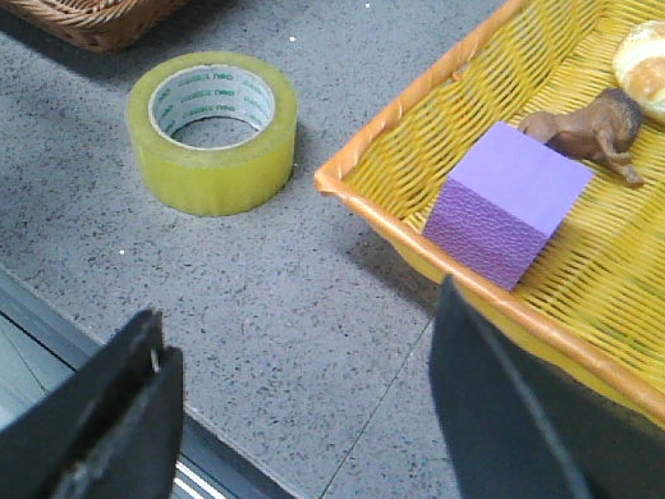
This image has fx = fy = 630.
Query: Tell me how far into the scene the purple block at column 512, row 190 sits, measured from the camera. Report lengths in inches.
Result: 13.1 inches from the camera.
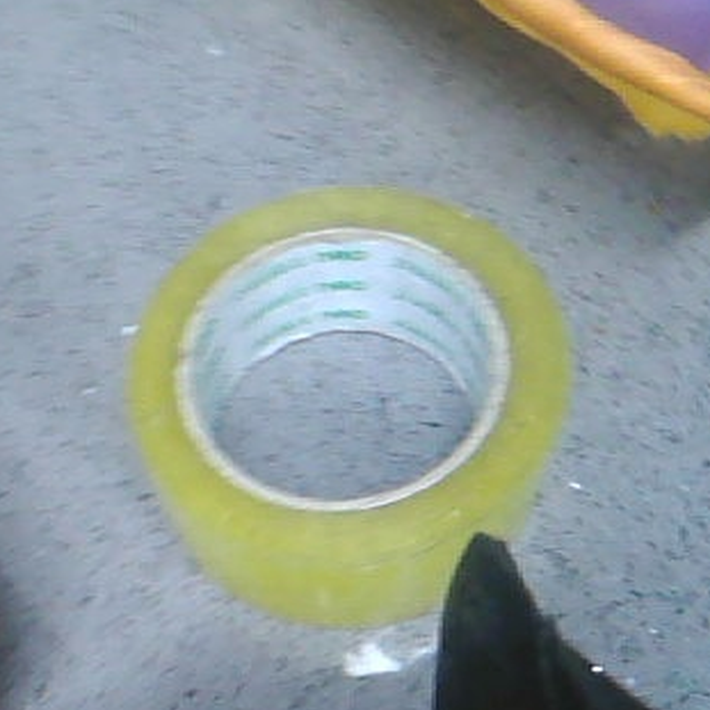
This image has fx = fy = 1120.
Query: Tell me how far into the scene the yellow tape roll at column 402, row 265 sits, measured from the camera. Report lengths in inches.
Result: 11.9 inches from the camera.
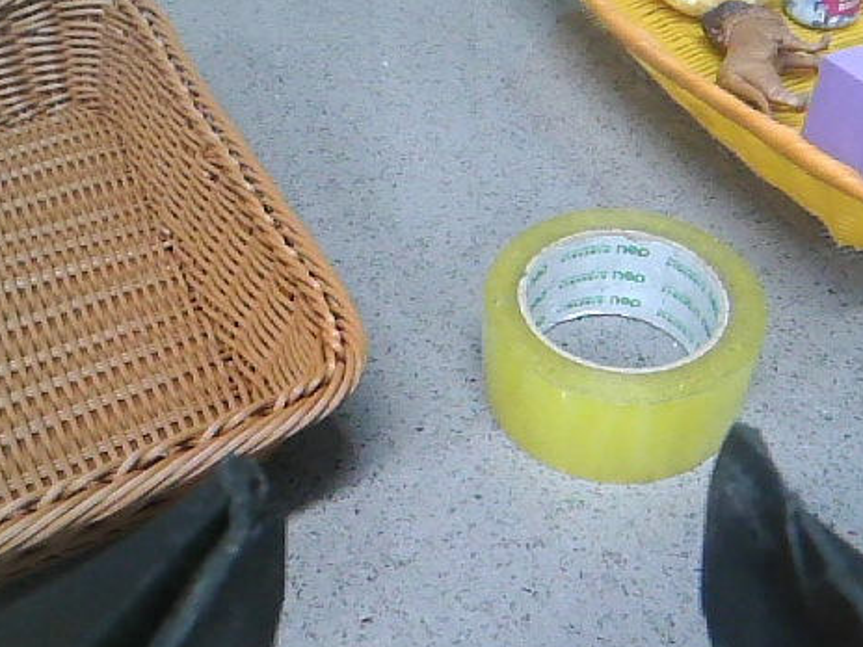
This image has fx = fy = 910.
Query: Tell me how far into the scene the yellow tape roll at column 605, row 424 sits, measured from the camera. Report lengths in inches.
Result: 12.9 inches from the camera.
